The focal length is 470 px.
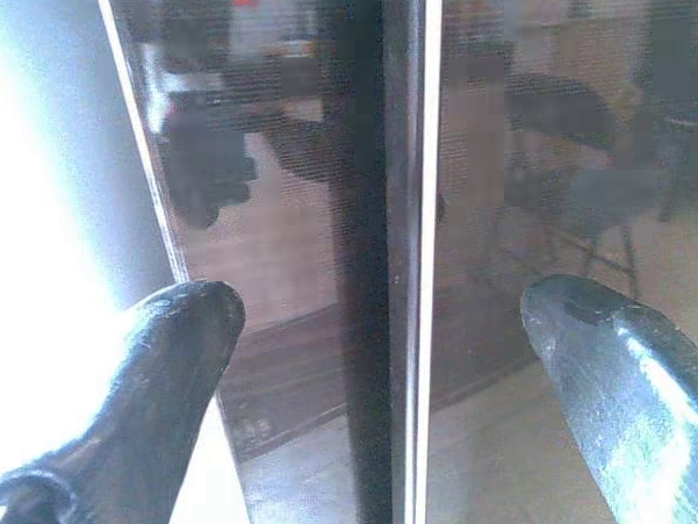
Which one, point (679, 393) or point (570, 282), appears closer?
point (679, 393)

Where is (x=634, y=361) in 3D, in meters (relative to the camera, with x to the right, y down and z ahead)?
(0.041, 0.014, 0.067)

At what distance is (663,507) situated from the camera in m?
0.061

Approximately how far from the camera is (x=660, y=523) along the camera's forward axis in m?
0.062

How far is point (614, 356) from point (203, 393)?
6.6cm

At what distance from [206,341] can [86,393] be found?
0.072 ft

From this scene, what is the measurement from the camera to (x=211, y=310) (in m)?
0.087

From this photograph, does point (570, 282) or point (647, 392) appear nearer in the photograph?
point (647, 392)

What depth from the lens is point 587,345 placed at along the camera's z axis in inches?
3.02

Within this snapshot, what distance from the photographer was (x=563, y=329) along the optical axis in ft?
0.272

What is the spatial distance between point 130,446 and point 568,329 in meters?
0.070

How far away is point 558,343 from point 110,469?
0.238 feet

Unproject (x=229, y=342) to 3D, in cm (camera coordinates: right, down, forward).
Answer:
(-2.4, 1.6, 9.5)

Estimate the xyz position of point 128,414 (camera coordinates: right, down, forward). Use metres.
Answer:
(-0.028, 0.019, 0.060)

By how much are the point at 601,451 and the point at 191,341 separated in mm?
67

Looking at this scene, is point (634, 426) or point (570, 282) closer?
point (634, 426)

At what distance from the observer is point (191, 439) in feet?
0.246

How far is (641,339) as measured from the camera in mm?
68

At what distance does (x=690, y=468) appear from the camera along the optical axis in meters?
0.056

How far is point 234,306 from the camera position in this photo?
0.102m

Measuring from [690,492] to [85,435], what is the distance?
7.3 centimetres
